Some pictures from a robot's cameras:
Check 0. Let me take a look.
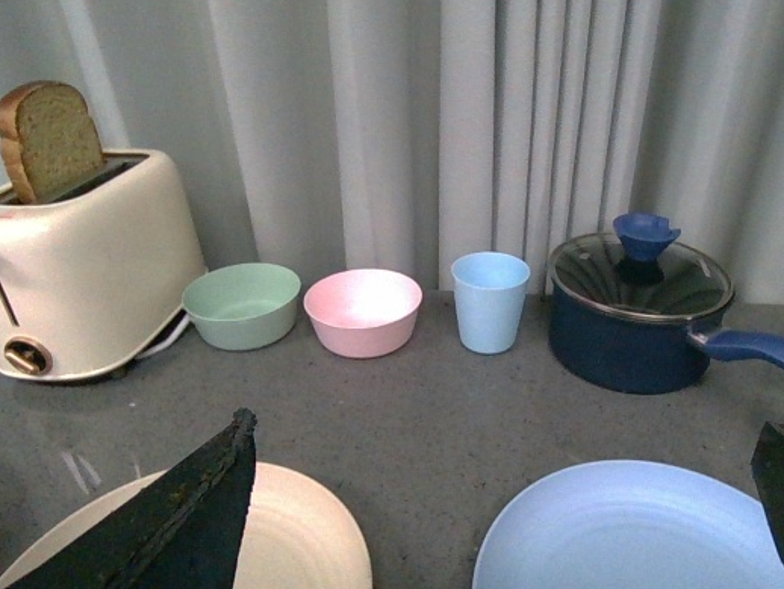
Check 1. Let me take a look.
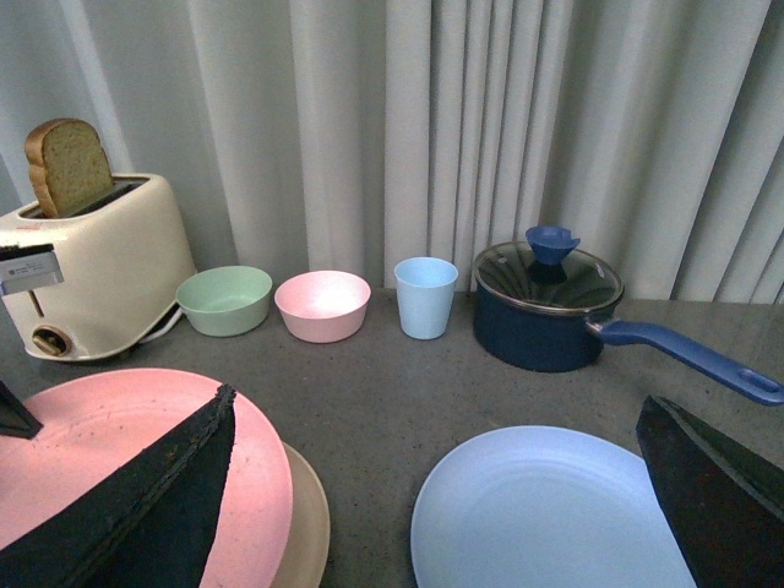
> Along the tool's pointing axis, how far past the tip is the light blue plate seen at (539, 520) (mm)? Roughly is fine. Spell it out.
One hundred sixty-four millimetres
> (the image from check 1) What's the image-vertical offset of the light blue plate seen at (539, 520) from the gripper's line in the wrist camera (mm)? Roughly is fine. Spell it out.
Down: two hundred sixty-six millimetres
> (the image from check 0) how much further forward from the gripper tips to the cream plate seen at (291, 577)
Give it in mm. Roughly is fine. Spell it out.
One hundred fifty-seven millimetres
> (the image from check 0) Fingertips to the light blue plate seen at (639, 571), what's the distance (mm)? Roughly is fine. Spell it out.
Three hundred thirty-five millimetres
